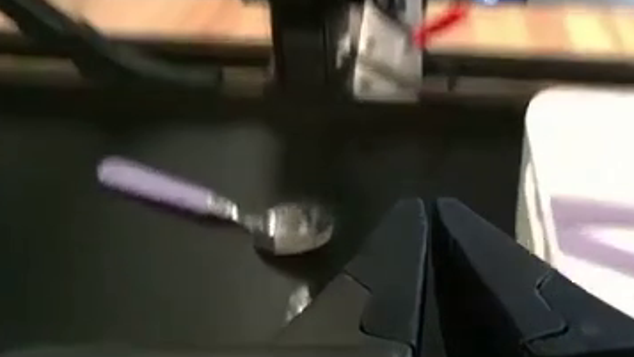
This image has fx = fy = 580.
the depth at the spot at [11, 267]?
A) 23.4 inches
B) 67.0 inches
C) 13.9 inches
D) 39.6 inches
C
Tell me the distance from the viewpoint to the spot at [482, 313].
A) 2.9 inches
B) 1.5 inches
A
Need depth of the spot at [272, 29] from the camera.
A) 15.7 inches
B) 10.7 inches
A
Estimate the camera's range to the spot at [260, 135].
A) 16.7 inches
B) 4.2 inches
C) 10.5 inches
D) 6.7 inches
A
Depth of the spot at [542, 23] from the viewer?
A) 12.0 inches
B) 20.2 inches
B
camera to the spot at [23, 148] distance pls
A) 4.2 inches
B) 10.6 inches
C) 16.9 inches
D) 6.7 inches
C
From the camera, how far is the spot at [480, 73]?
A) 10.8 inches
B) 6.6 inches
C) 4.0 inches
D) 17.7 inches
D
